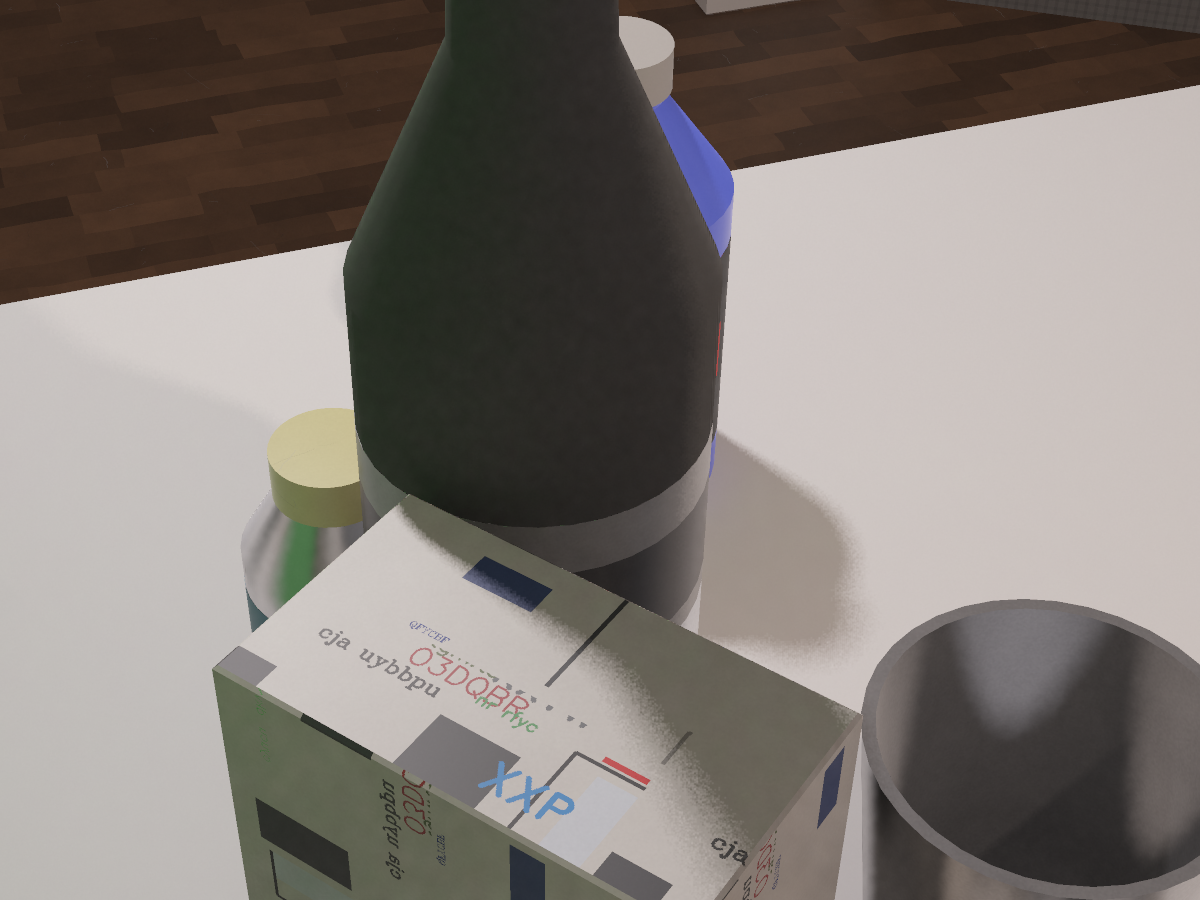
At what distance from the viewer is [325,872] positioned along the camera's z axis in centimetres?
37.2

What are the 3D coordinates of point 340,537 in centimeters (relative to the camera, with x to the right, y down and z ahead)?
(-6.3, 2.1, 48.4)

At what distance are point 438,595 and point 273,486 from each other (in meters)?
0.128

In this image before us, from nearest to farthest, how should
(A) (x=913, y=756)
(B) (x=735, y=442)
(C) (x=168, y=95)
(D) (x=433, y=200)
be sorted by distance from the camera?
(D) (x=433, y=200) → (A) (x=913, y=756) → (B) (x=735, y=442) → (C) (x=168, y=95)

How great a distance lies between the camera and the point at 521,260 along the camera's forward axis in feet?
1.189

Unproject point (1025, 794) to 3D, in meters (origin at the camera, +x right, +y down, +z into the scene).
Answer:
(0.099, 0.080, 0.464)

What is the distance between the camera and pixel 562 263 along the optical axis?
363 millimetres

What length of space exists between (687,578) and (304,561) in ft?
0.349

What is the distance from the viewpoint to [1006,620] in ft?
1.427

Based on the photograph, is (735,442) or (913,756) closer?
(913,756)

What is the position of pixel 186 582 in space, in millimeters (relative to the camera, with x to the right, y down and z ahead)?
(-123, 39, 592)

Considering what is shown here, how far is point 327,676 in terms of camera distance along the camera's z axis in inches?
13.84

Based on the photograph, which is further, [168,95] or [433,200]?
[168,95]

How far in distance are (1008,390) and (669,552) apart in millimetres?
283

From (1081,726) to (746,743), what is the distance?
0.445 feet

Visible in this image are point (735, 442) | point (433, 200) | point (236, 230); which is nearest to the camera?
point (433, 200)

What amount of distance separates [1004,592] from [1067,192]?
224 mm

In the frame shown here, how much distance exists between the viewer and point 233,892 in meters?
0.507

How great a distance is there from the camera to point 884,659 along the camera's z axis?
42.1 cm

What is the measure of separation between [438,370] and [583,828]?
9.4 centimetres

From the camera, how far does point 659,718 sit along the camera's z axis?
34.6cm

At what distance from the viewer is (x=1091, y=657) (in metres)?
0.437

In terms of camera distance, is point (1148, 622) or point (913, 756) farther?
point (1148, 622)
